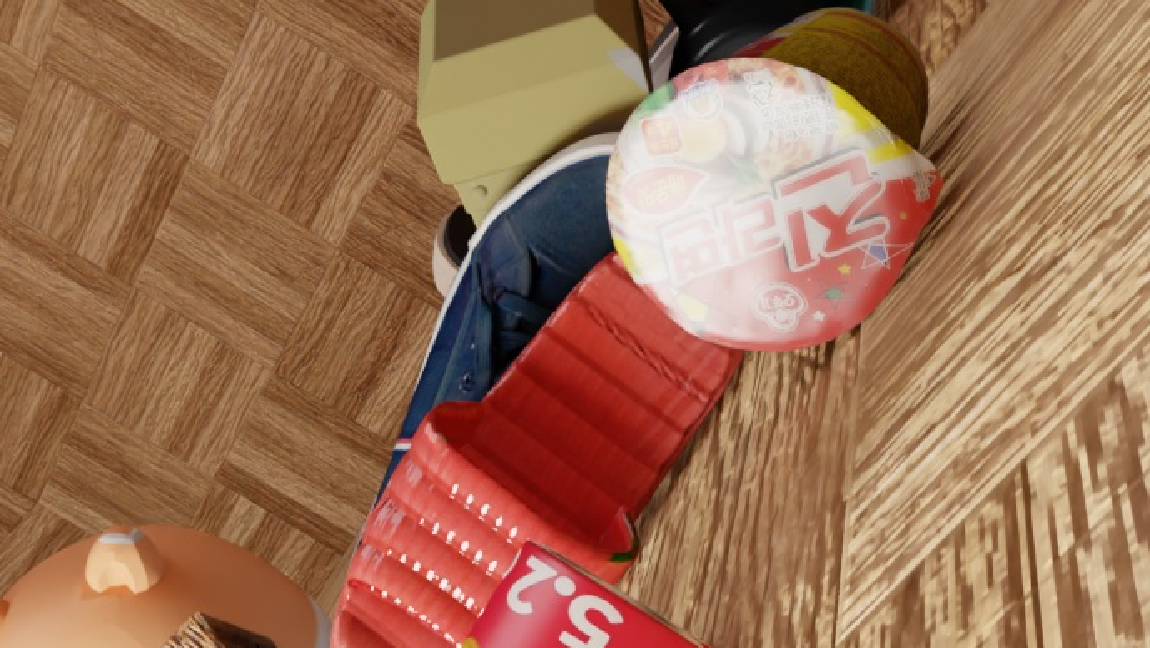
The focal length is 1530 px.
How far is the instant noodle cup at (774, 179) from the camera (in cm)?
53.3
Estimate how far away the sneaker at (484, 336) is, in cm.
69.4
